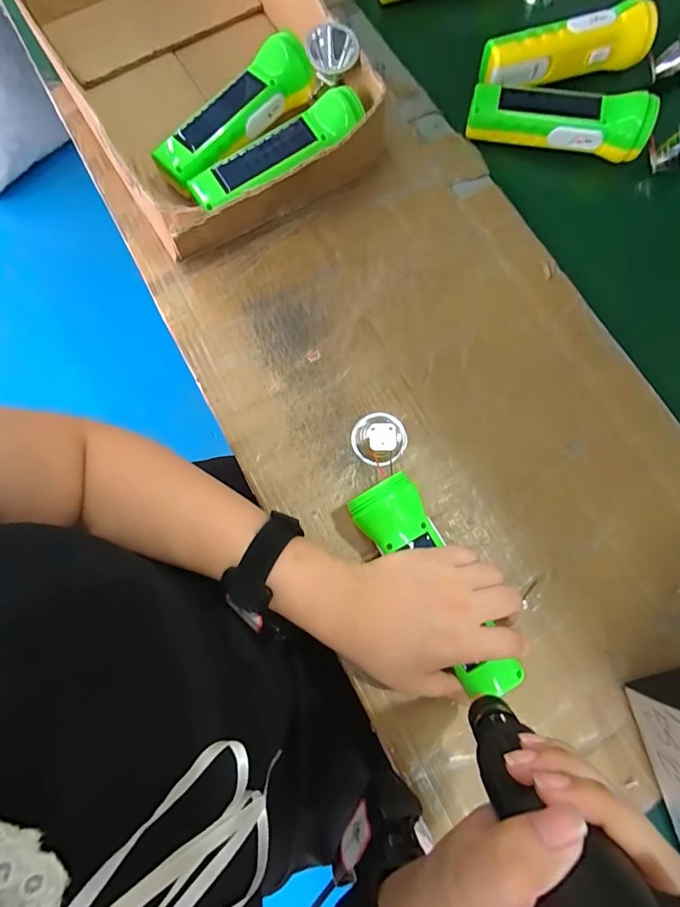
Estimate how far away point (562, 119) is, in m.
0.401
